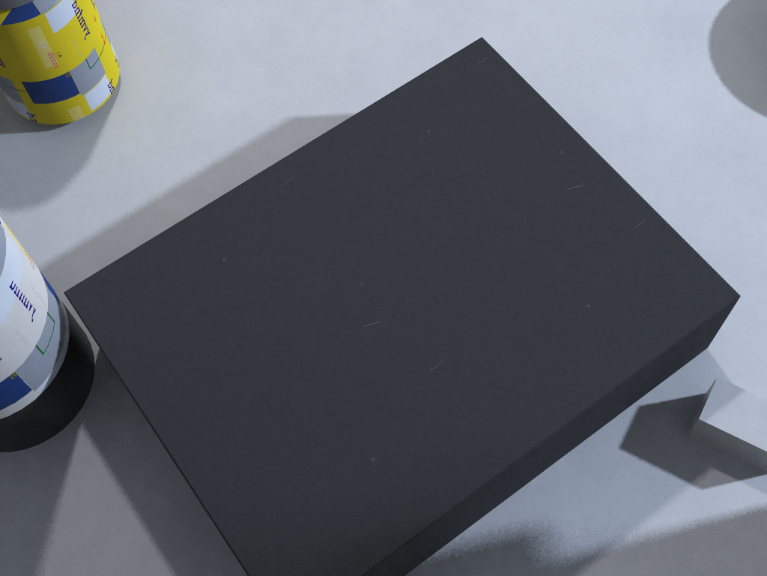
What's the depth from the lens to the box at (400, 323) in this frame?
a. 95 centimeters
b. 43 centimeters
b. 43 centimeters
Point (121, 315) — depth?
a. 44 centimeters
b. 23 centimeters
a. 44 centimeters
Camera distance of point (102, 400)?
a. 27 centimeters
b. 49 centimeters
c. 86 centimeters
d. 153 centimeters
b. 49 centimeters
